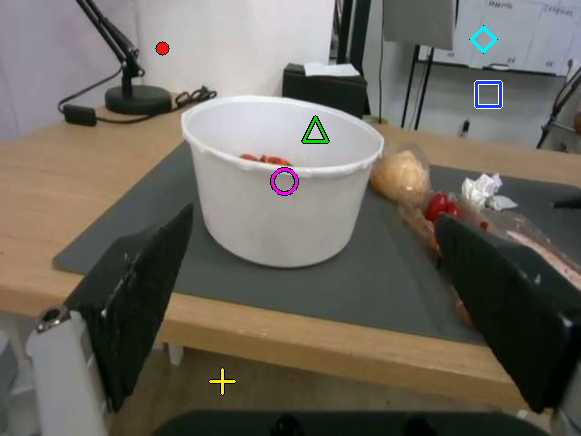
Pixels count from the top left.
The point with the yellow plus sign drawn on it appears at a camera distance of 1.12 m.
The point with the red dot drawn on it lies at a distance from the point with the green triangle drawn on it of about 0.68 m.
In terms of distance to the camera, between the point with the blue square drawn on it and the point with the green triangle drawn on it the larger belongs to the point with the blue square drawn on it.
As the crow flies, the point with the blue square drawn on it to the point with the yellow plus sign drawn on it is 2.99 m.
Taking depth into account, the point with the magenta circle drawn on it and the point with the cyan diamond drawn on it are 2.98 m apart.
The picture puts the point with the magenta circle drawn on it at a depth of 0.24 m.
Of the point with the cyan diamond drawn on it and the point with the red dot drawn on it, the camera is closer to the point with the red dot drawn on it.
